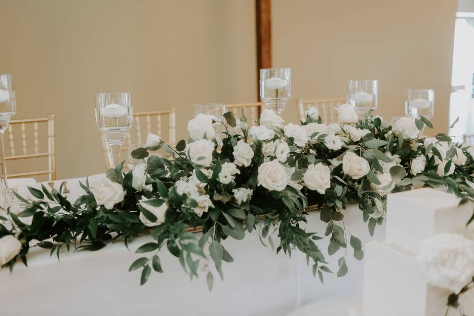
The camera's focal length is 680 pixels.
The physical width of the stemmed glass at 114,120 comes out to 0.1 meters.
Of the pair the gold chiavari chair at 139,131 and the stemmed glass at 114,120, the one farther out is the gold chiavari chair.
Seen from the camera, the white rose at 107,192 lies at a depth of 1.5 meters.
